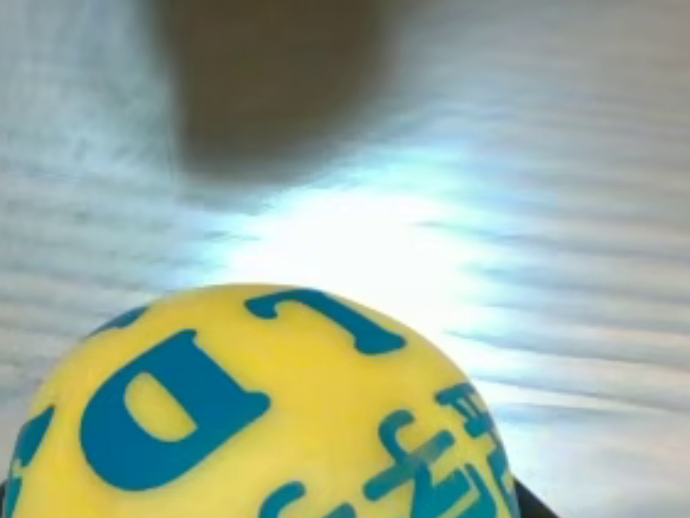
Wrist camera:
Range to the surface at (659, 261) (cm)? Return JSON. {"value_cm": 16}
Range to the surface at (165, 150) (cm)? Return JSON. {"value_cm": 14}
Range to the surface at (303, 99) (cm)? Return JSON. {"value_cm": 13}
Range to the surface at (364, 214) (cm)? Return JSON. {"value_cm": 15}
